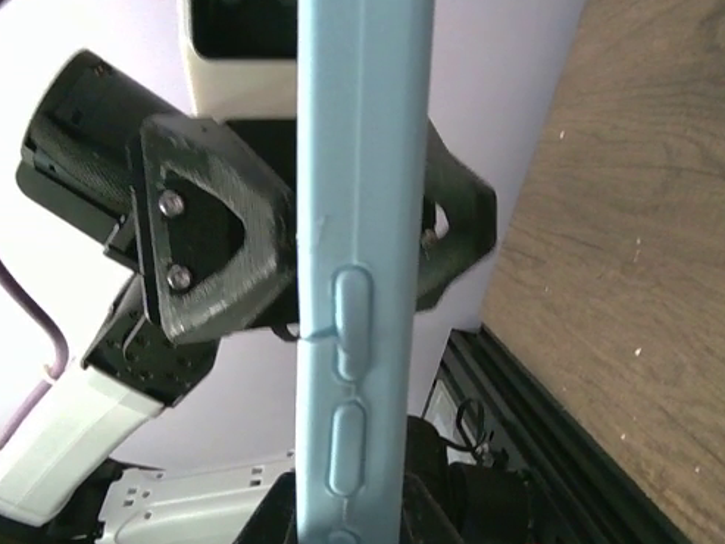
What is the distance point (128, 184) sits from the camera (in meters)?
0.244

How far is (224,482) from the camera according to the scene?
1.339 feet

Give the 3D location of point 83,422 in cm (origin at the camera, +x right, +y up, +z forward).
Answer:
(-17.1, -9.2, 33.8)

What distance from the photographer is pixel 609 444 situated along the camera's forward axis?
1.229ft

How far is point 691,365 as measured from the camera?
0.325 meters

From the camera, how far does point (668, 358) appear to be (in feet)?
1.133

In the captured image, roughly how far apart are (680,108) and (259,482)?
0.389 metres

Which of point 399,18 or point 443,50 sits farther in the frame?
point 443,50

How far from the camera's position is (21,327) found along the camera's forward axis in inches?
25.76

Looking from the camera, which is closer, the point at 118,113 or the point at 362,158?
the point at 362,158

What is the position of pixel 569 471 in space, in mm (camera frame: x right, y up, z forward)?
(148, -143, 408)

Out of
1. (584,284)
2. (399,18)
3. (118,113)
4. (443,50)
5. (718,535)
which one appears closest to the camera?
(399,18)

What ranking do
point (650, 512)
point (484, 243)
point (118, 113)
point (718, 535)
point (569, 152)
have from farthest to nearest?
point (569, 152), point (650, 512), point (718, 535), point (118, 113), point (484, 243)

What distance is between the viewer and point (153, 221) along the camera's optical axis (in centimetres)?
16.8

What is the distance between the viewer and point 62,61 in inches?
22.77

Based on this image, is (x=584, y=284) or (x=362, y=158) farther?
(x=584, y=284)

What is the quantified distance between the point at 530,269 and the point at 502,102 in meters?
0.218

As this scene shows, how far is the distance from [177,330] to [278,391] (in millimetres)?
580

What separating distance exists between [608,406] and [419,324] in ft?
1.147

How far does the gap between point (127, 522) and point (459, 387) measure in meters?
0.378

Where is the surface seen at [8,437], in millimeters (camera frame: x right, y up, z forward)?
(-246, -115, 380)

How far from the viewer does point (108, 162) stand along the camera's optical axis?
0.780 feet

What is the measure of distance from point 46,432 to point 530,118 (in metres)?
0.576
